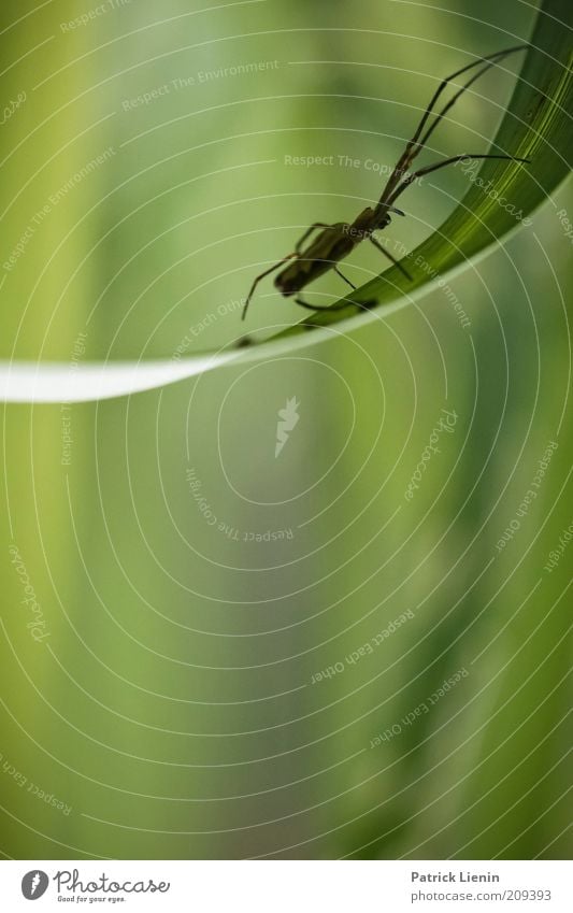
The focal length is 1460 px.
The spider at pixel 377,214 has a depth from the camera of four inches.
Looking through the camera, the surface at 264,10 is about four inches away.
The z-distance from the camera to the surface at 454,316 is four inches.
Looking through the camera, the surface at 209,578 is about four inches away.
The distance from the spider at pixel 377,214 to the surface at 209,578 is one inch.
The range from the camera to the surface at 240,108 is four inches.
